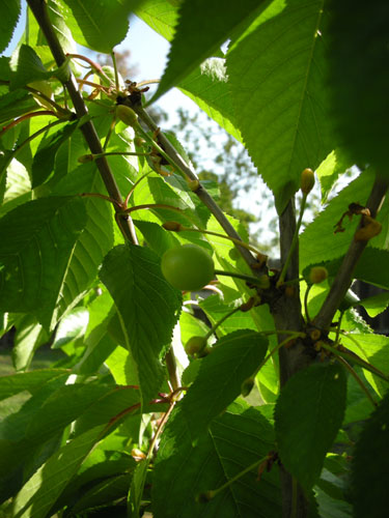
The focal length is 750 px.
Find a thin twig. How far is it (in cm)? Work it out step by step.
Pixel: (199, 191)
Edge pixels: (137, 106), (261, 271)
Span in the image = √((261 - 137)² + (271 - 106)²) = 206 px
Actual span ≈ 6.9 cm
Depth = focal length × actual span / span in the image = 750 × 6.9 / 206 = 25.1 cm
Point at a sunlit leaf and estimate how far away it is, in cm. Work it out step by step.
Pixel: (141, 309)
Edge pixels: (129, 245), (156, 394)
Span in the image = √((156 - 129)² + (394 - 245)²) = 151 px
Actual span ≈ 5.2 cm
Depth = focal length × actual span / span in the image = 750 × 5.2 / 151 = 25.8 cm
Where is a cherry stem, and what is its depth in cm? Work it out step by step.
Pixel: (293, 241)
Edge pixels: (279, 286), (306, 193)
Span in the image = √((306 - 279)² + (286 - 193)²) = 97 px
Actual span ≈ 2.9 cm
Depth = focal length × actual span / span in the image = 750 × 2.9 / 97 = 22.4 cm
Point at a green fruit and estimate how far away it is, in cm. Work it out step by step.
Pixel: (187, 267)
Edge pixels: (161, 261), (213, 274)
Span in the image = √((213 - 161)² + (274 - 261)²) = 54 px
Actual span ≈ 1.6 cm
Depth = focal length × actual span / span in the image = 750 × 1.6 / 54 = 22.2 cm
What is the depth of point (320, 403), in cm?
20.5
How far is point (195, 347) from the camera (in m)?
0.22
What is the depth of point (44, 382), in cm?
38.0
